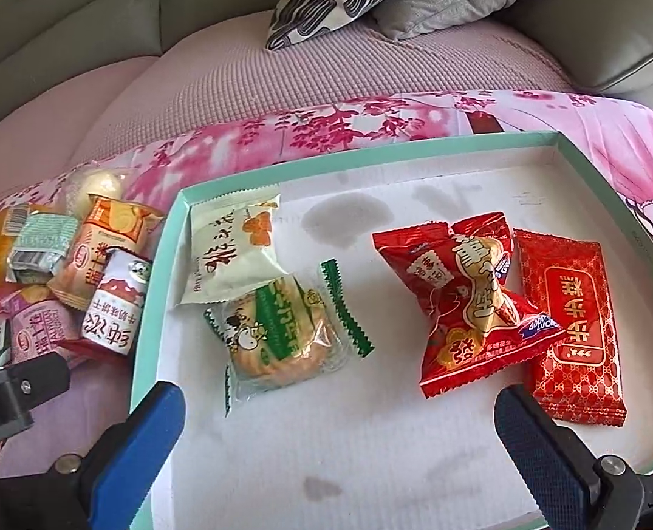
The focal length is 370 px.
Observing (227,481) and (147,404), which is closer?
(147,404)

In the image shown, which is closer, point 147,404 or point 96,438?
point 147,404

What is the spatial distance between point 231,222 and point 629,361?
252mm

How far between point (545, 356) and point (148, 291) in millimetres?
209

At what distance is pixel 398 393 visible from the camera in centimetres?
16.7

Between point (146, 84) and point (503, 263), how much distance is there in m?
0.61

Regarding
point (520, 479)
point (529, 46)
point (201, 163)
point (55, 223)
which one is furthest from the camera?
point (529, 46)

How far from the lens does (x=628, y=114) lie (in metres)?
0.29

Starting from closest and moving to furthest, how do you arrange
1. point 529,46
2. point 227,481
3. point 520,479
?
point 520,479 < point 227,481 < point 529,46

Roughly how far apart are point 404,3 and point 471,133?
261mm

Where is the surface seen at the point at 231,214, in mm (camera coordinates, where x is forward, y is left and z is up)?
(239, 62, 34)

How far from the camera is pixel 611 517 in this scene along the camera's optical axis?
0.04m

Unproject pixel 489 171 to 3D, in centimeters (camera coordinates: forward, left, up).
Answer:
(25.4, -12.1, 7.1)

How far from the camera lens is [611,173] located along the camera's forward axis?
0.784ft

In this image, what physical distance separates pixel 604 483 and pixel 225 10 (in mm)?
995

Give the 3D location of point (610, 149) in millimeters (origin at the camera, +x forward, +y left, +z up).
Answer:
(257, -258, 109)

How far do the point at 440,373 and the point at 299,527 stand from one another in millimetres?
92

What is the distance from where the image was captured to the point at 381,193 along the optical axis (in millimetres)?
254

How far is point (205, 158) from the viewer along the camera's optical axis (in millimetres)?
320

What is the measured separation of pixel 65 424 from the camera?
0.18 m

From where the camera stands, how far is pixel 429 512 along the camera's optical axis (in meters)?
0.13

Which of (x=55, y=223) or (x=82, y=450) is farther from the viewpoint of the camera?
(x=55, y=223)

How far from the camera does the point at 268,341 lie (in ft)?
0.56
